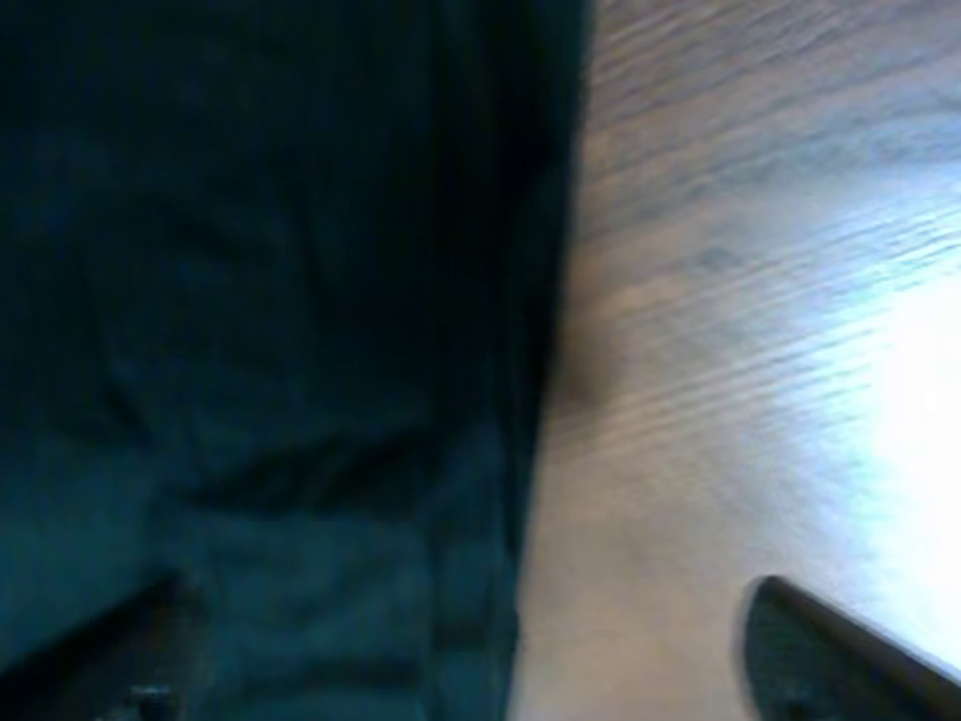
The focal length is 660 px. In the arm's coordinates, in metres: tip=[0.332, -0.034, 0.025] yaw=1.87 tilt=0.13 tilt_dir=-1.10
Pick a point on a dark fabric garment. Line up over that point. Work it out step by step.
Dark fabric garment: pixel (198, 206)
Going straight down, the gripper lands at: (498, 471)
Error right in the picture ≈ -0.051 m
Error up in the picture ≈ 0.048 m
Picture right, in the arm's axes = (cos(yaw), sin(yaw)) = (cos(1.87), sin(1.87)) = (-0.295, 0.956)
Picture up, in the arm's axes = (-sin(yaw), cos(yaw)) = (-0.956, -0.295)
Move = error right × picture right + error up × picture up = -0.051 × (-0.295, 0.956) + 0.048 × (-0.956, -0.295) = (-0.031, -0.063) m
Goal = tip + move = (0.332, -0.034) + (-0.031, -0.063) = (0.301, -0.097) m
Distance to move = √((-0.031)² + (-0.063)²) = 0.070 m
Lined up before moving (within 0.02 m)? 0.070 ≥ 0.02, so no
